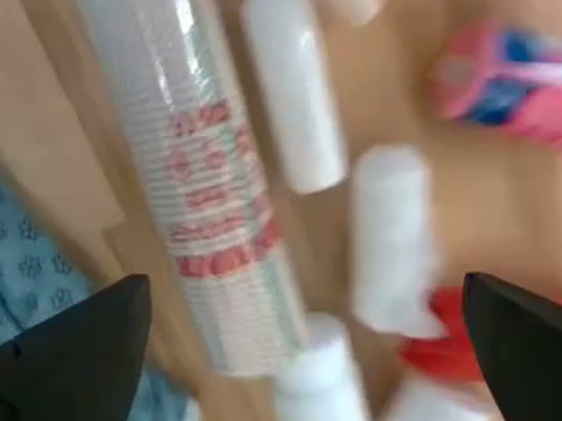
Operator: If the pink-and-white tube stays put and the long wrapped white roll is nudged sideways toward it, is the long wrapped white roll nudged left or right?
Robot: Right
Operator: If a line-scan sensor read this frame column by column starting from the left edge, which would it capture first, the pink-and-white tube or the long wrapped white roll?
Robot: The long wrapped white roll
